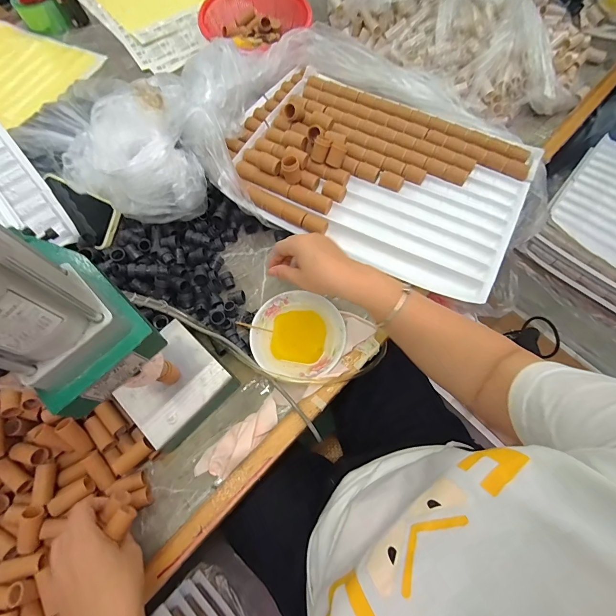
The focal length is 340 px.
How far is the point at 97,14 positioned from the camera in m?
0.844

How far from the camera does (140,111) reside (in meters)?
0.439

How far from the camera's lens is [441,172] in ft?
1.753

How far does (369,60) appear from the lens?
621mm

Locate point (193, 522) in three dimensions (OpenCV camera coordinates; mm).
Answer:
(-136, 255, 398)

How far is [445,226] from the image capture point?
50.8cm

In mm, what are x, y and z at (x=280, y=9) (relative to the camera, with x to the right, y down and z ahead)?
(-63, -690, 774)

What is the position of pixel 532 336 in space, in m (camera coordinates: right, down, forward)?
(0.503, 0.064, 0.751)

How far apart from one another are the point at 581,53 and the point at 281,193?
719mm

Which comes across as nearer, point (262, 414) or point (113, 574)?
point (113, 574)

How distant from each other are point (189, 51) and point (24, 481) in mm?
896

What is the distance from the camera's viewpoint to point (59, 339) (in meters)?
0.233

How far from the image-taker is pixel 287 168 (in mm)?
503

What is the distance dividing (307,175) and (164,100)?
219 millimetres

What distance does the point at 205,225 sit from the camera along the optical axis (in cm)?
56.2

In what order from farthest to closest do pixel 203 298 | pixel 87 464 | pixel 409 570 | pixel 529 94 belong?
pixel 529 94 > pixel 203 298 > pixel 87 464 > pixel 409 570

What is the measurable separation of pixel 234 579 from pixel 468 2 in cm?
111.3

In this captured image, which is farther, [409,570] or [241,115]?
[241,115]

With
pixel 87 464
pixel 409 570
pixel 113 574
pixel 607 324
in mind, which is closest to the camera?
pixel 409 570

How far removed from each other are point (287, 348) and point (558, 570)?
351 millimetres

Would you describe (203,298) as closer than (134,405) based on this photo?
No

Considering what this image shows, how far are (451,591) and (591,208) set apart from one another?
80.6 cm

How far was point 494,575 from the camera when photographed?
19.4cm
